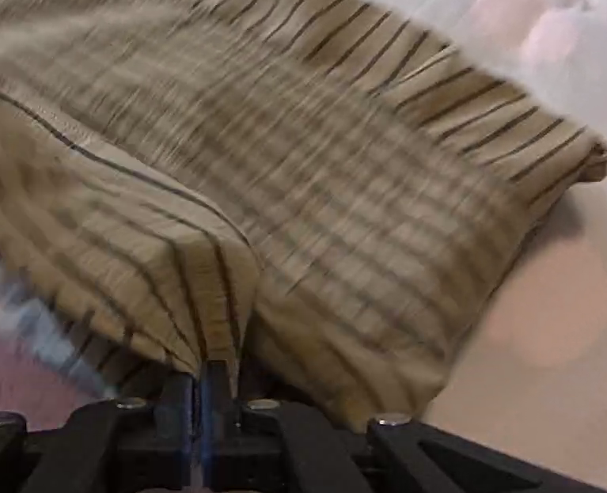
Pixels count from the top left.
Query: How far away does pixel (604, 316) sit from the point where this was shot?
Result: about 24.5 cm
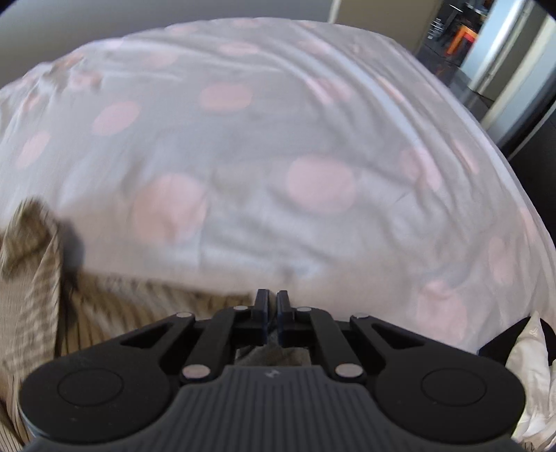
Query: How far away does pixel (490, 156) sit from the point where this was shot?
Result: about 33.9 cm
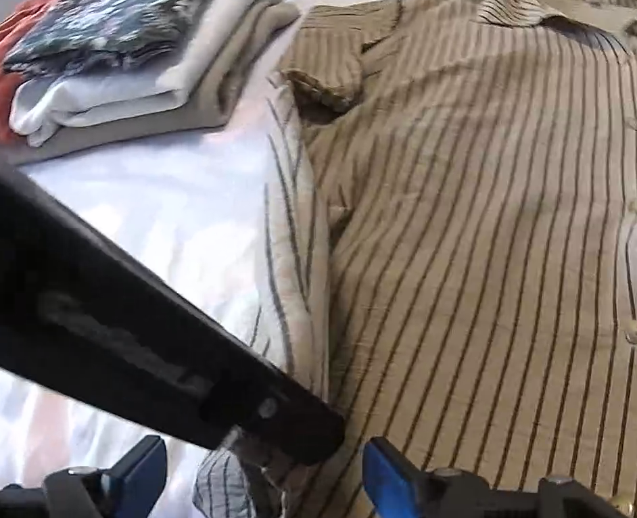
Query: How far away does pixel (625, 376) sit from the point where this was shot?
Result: about 21.7 cm
